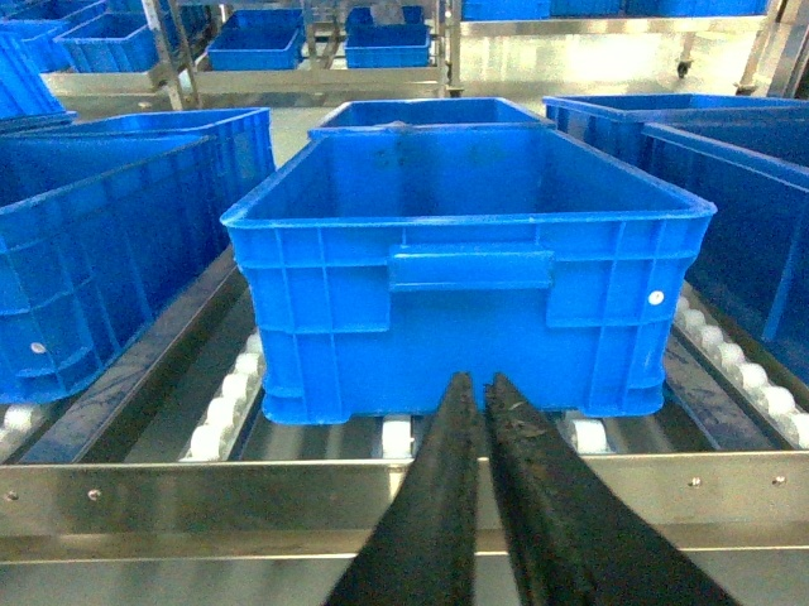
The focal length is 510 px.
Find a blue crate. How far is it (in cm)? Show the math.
Location: (400, 270)
Edge pixels: (248, 279), (685, 268)
Apparent size = sqrt((685 - 248)^2 + (279 - 268)^2) = 437 px
Physical size ≈ 29.2 cm
Distance from the camera = focal length * physical size / apparent size = 510 * 29.2 / 437 = 34.1 cm
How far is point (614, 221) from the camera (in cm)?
31.8
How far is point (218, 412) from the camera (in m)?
0.430
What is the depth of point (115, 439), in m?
0.388
